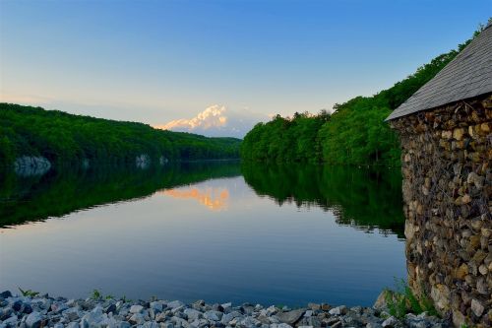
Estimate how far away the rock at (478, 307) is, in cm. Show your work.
Edges: (477, 299), (477, 317)
Actual size ≈ 33.1 cm
Size in the image = 317 - 299 = 18 px
Focal length ≈ 450 px
Distance from the camera = focal length × actual size / size in the image = 450 × 33.1 / 18 = 827.5 cm
